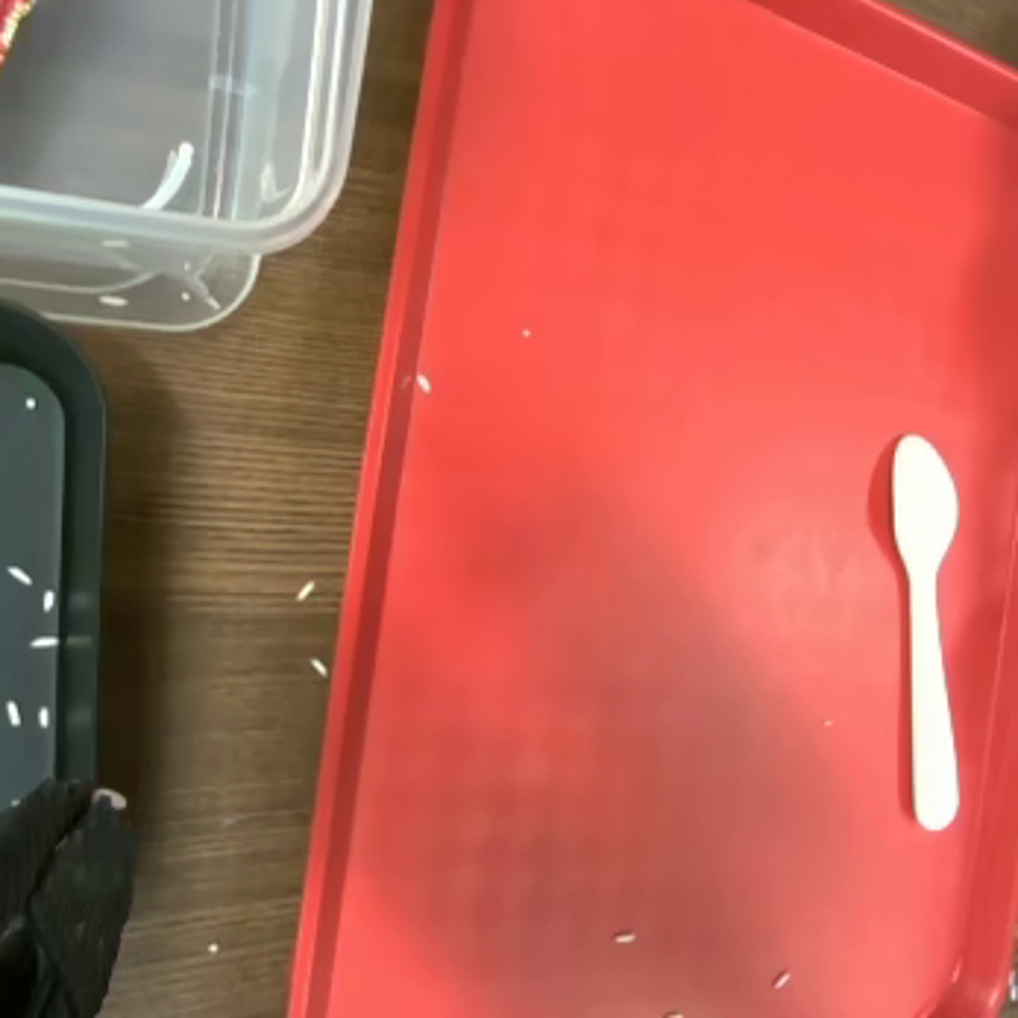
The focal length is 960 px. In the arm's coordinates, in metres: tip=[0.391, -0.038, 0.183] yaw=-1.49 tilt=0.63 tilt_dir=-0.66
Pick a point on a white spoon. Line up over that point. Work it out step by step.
White spoon: pixel (925, 506)
Going straight down, the gripper lands at: (278, 605)
Gap right in the picture ≈ 0.242 m
Gap up in the picture ≈ 0.028 m
Picture right, in the arm's axes = (cos(yaw), sin(yaw)) = (cos(-1.49), sin(-1.49)) = (0.081, -0.997)
Picture up, in the arm's axes = (-sin(yaw), cos(yaw)) = (0.997, 0.081)
Move = gap right × picture right + gap up × picture up = 0.242 × (0.081, -0.997) + 0.028 × (0.997, 0.081) = (0.048, -0.239) m
Goal = tip + move = (0.391, -0.038) + (0.048, -0.239) = (0.439, -0.277) m
Length of the move = √(0.048² + (-0.239)²) = 0.244 m
Lined up before moving (within 0.02 m)? 0.244 ≥ 0.02, so no
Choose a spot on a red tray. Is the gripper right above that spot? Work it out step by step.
Red tray: pixel (749, 256)
Going straight down, the gripper lands at: (278, 605)
Gap right in the picture ≈ 0.160 m
Gap up in the picture ≈ 0.116 m
Picture right, in the arm's axes = (cos(yaw), sin(yaw)) = (cos(-1.49), sin(-1.49)) = (0.081, -0.997)
Picture up, in the arm's axes = (-sin(yaw), cos(yaw)) = (0.997, 0.081)
Move = gap right × picture right + gap up × picture up = 0.160 × (0.081, -0.997) + 0.116 × (0.997, 0.081) = (0.129, -0.150) m
Goal = tip + move = (0.391, -0.038) + (0.129, -0.150) = (0.520, -0.188) m
Length of the move = √(0.129² + (-0.150)²) = 0.198 m
Lined up (within 0.02 m)? 0.198 ≥ 0.02, so no
